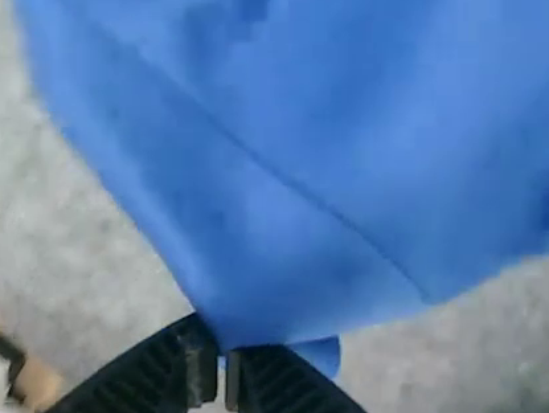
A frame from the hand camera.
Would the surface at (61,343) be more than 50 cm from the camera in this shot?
Nope
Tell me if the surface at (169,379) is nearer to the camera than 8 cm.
Nope
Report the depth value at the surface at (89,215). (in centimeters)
About 18.2 cm
